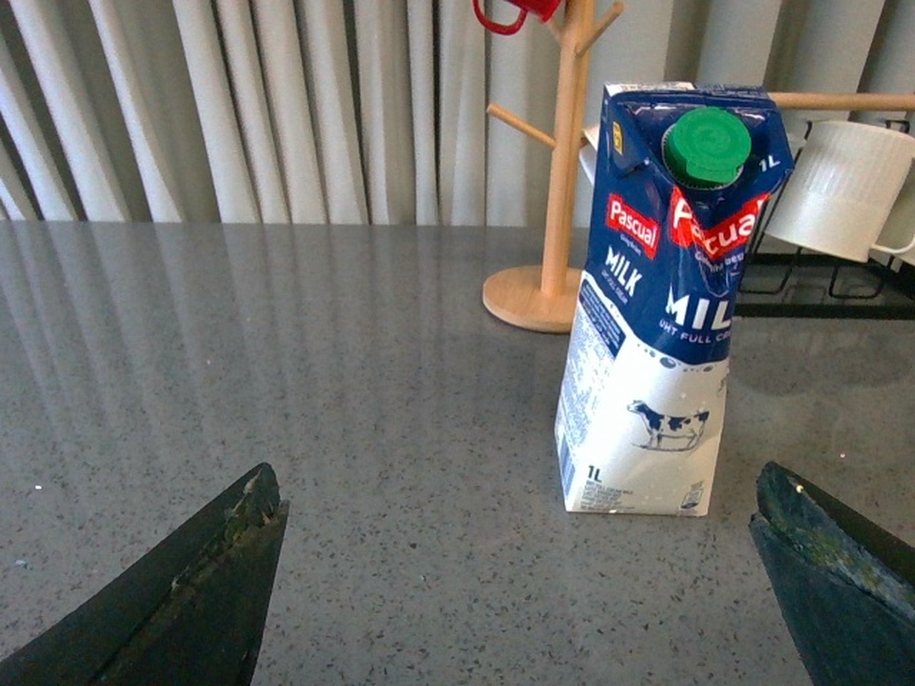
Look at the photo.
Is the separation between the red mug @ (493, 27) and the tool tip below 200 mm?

No.

